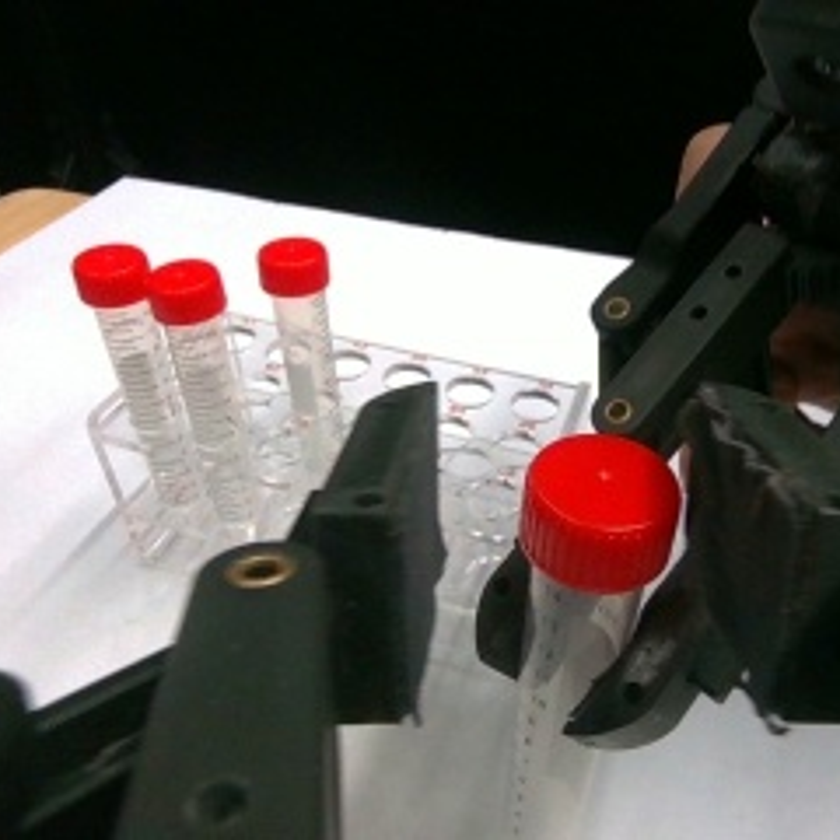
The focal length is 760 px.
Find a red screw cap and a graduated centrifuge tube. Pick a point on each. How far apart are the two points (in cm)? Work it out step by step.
Red screw cap: at (106, 267), depth ≈ 21.8 cm
Graduated centrifuge tube: at (183, 288), depth ≈ 21.2 cm
Offset across the image ≈ 2.6 cm
Depth offset = 21.8 − 21.2 = 0.6 cm
Distance = √(offset across the image² + depth offset²) = √(2.6² + 0.6²) = 2.7 cm
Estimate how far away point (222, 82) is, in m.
1.140
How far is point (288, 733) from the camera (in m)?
0.052
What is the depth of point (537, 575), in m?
0.104
